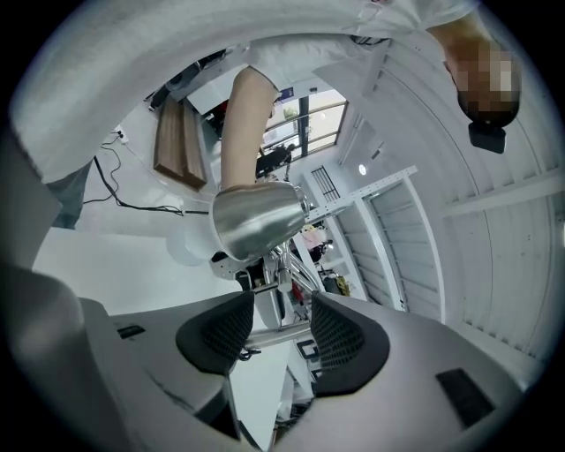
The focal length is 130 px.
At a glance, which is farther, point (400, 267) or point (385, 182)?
point (400, 267)

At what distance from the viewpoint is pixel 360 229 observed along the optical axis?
2.753 feet

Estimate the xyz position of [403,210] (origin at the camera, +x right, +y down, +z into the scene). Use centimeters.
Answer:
(92.4, -11.6, 80.6)

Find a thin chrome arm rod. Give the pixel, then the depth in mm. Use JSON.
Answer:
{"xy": [269, 337], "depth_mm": 178}

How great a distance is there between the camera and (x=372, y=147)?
13.268 ft

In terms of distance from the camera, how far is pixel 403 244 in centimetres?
92.9

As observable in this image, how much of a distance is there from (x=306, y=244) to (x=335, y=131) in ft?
20.997

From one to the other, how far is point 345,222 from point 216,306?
1180 mm

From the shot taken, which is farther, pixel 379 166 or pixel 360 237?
pixel 379 166

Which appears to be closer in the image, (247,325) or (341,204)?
(247,325)

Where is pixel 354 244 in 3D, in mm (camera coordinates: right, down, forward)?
(634, 170, 1088)

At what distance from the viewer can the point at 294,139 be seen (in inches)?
185.09

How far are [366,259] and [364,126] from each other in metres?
5.469

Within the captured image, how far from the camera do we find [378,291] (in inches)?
35.02

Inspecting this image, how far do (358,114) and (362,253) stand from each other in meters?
5.468

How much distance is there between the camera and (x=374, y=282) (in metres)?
0.911

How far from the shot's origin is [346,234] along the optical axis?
3.930 feet

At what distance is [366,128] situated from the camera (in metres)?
3.772
